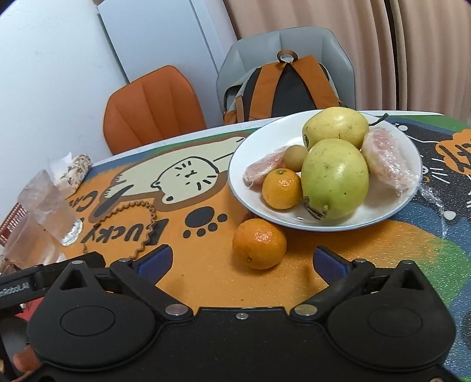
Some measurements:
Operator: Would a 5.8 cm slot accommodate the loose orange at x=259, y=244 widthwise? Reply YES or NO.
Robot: YES
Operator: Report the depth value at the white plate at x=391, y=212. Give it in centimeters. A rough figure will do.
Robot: 13 cm
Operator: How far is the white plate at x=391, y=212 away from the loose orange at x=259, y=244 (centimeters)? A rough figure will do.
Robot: 10 cm
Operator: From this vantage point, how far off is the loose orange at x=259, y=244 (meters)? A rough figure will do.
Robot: 0.16 m
